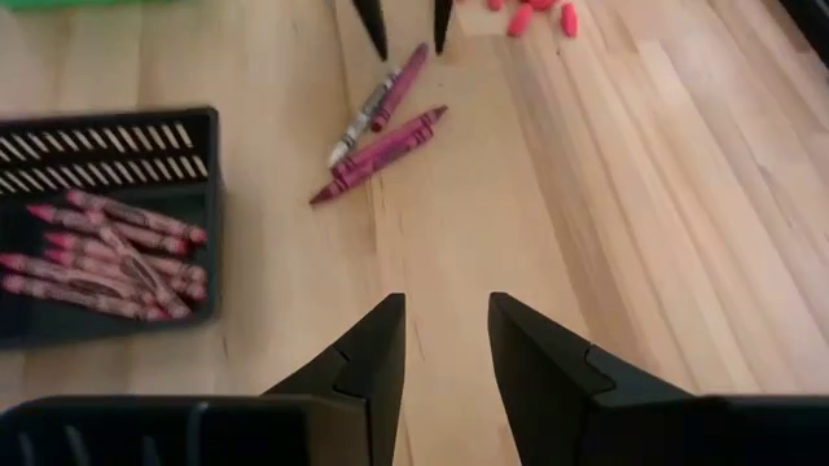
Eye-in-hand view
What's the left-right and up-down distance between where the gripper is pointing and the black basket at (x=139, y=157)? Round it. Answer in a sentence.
In the plane at right angles to the fingers, the tool must move to align with the black basket at (x=139, y=157) by 6 in left and 1 in up.

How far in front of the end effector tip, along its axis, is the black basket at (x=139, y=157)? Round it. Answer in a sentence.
The remaining forward travel before the fingers are even with the black basket at (x=139, y=157) is 5 in.

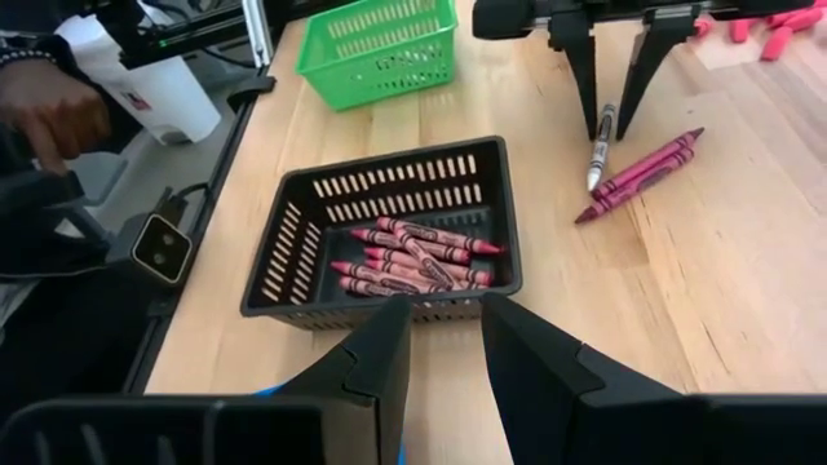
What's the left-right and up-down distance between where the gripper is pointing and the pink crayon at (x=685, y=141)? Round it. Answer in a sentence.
In the plane at right angles to the fingers, the tool must move to align with the pink crayon at (x=685, y=141) by 7 in right and 1 in up.

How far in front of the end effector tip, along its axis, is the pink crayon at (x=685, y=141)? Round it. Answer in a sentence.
The remaining forward travel before the fingers are even with the pink crayon at (x=685, y=141) is 7 in.

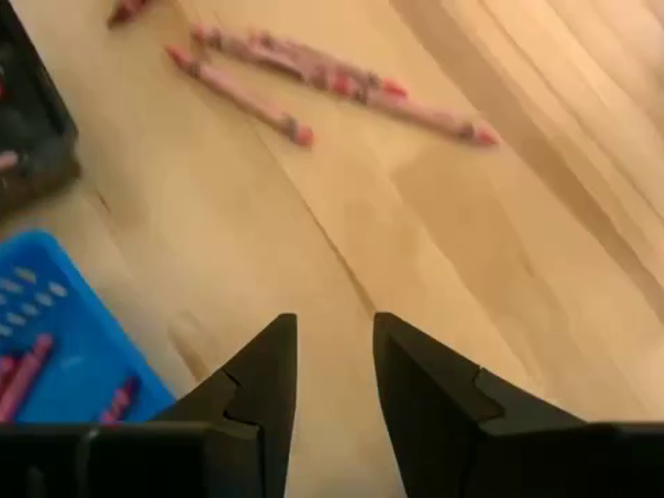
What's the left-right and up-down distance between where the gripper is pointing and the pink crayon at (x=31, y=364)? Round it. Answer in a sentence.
In the plane at right angles to the fingers, the tool must move to align with the pink crayon at (x=31, y=364) by 5 in left and 2 in down.

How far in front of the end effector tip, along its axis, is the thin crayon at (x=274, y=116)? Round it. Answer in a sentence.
The remaining forward travel before the fingers are even with the thin crayon at (x=274, y=116) is 6 in.

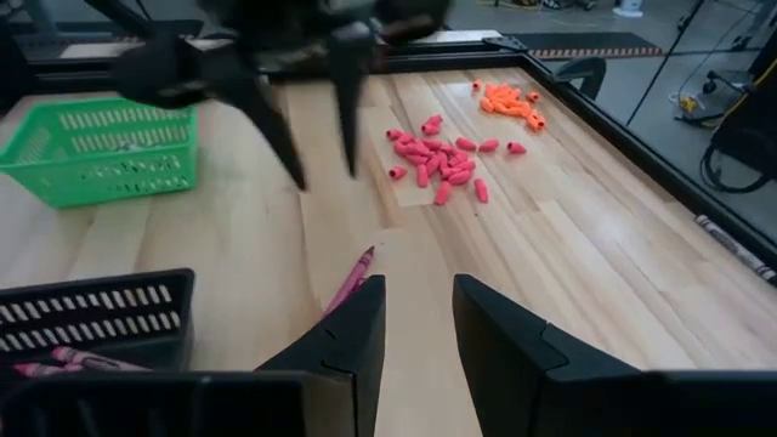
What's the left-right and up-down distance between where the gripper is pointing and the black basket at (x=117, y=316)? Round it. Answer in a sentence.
In the plane at right angles to the fingers, the tool must move to align with the black basket at (x=117, y=316) by 7 in left and 4 in down.

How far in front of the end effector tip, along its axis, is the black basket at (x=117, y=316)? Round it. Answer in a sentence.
The remaining forward travel before the fingers are even with the black basket at (x=117, y=316) is 5 in.

